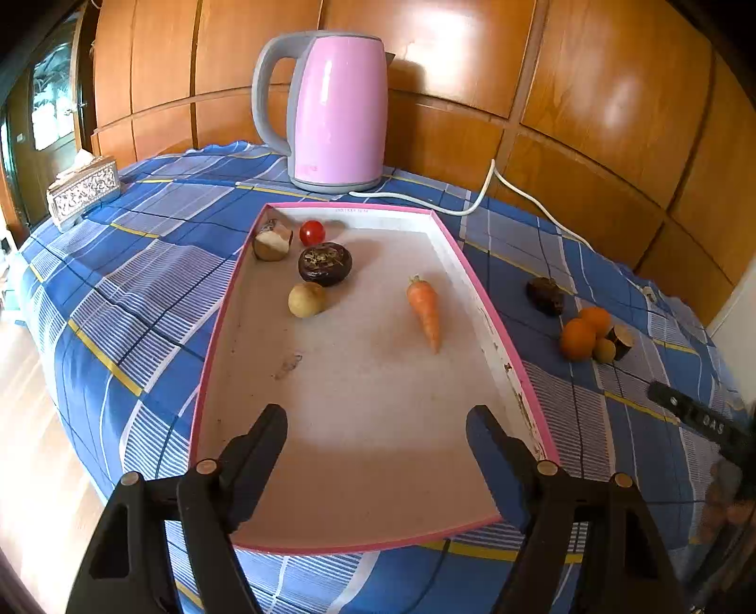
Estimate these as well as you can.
> If the photo is rotated 90 degrees clockwise, which ends up farther left: the pink kettle or the small yellow fruit at (306, 299)?
the small yellow fruit
> Would a right-to-left scan of this photo reach the small green fruit at (604, 350) before the cut brown fruit at (272, 240)?
yes
> Along the image's horizontal, which way should someone push the dark round fruit at (325, 264) to move it toward the small green fruit at (604, 350), right or left?
right
> Once the picture is rotated 180 degrees, which would have the larger top-origin y pixel value, the small green fruit at (604, 350) or the pink kettle?
the pink kettle
> With a barrier placed midway between the carrot and the small yellow fruit at (306, 299), which side of it in the image, left or right, would the arm reach to grab the carrot?
right
